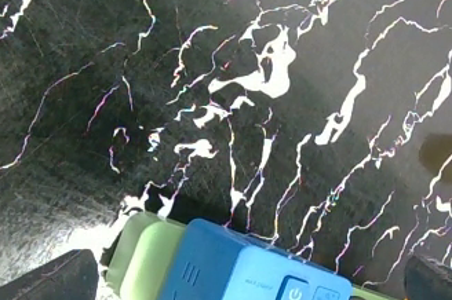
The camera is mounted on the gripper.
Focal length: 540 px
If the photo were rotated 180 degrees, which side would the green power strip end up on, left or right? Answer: right
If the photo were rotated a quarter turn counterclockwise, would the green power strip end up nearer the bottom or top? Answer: bottom
